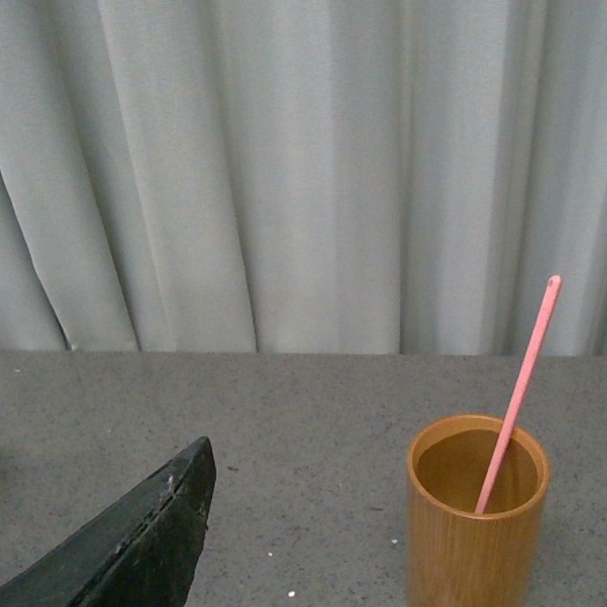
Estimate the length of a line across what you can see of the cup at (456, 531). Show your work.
Actual size ≈ 7.2 cm
Opposite edges: (408, 531), (537, 531)
Size in the image = 537 - 408 = 129 px
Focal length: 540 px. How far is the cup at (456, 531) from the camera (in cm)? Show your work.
Distance = focal length * actual size / size in the image = 540 * 7.2 / 129 = 30.1 cm
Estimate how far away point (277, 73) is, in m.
0.49
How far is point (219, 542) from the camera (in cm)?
41.1
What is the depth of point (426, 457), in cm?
33.0
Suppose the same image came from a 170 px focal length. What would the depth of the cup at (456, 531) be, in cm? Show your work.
Distance = focal length * actual size / size in the image = 170 * 7.2 / 129 = 9.5 cm
